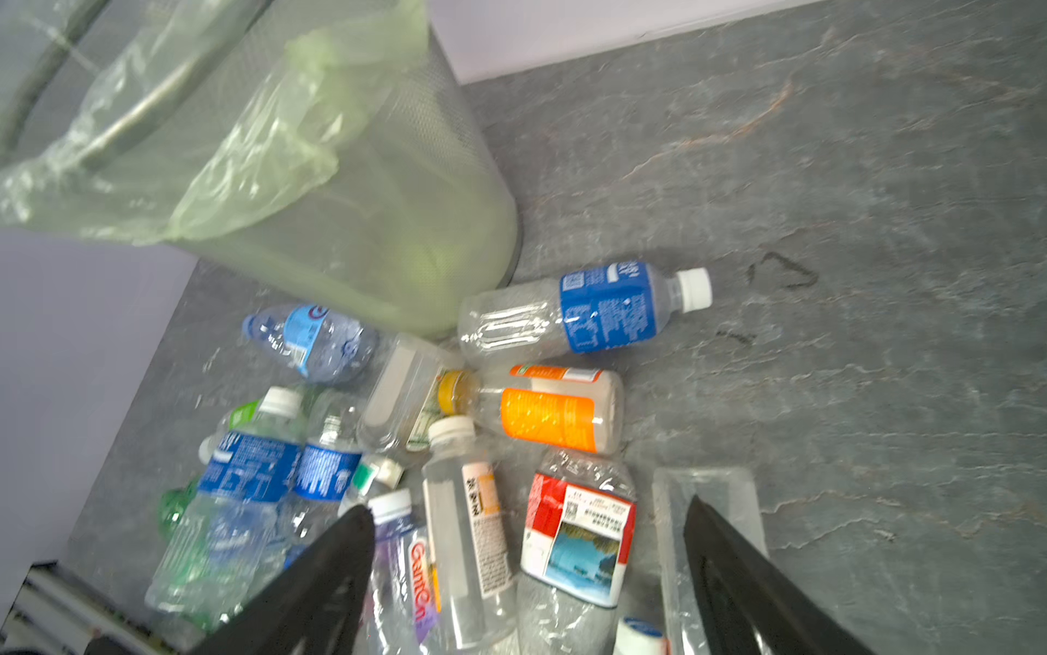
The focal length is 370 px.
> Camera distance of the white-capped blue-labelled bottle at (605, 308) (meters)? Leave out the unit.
0.287
